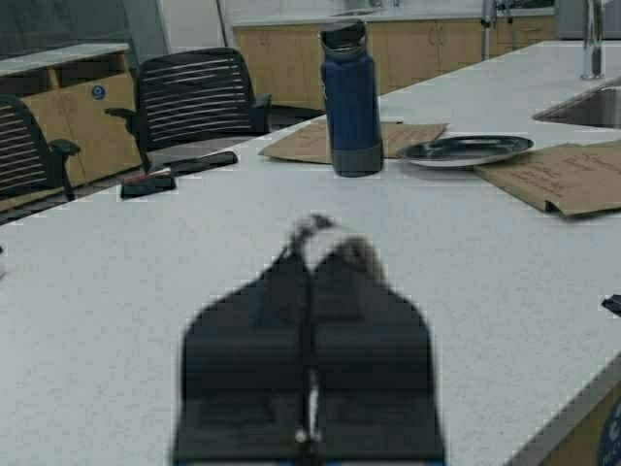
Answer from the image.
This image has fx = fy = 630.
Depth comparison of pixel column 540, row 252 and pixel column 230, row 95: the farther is pixel column 230, row 95.
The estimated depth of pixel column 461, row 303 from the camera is 0.606 m.
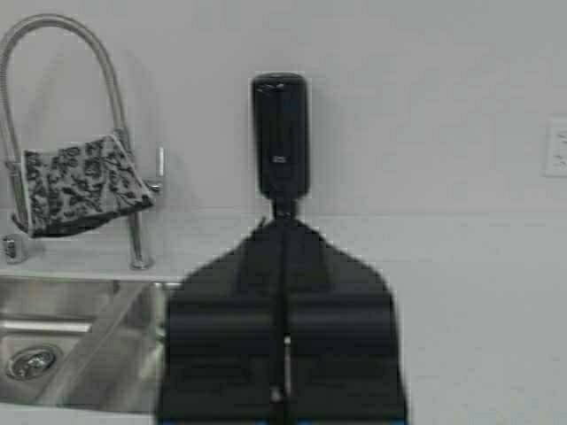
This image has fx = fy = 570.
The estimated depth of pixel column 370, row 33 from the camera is 1.006 m.
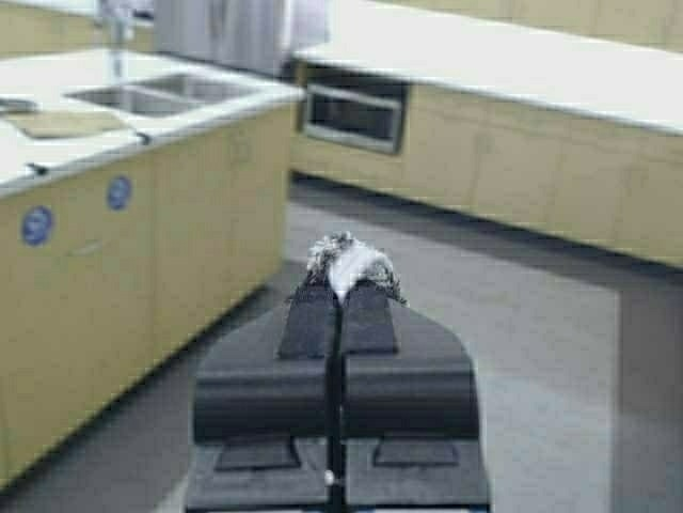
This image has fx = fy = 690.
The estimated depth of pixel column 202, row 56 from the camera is 3.762 m.
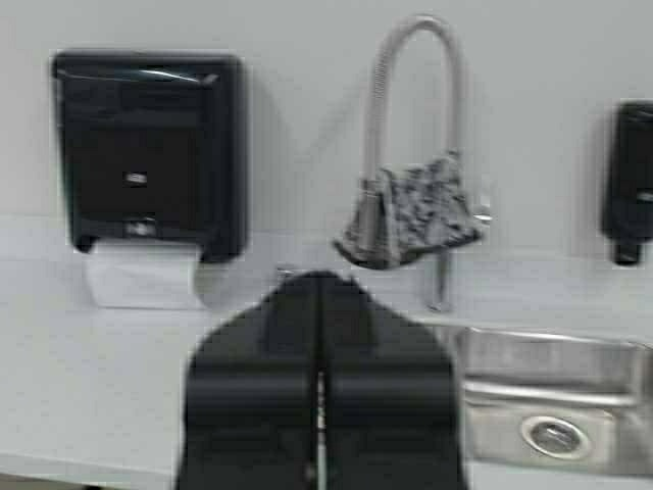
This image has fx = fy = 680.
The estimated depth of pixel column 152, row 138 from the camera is 1.049 m.
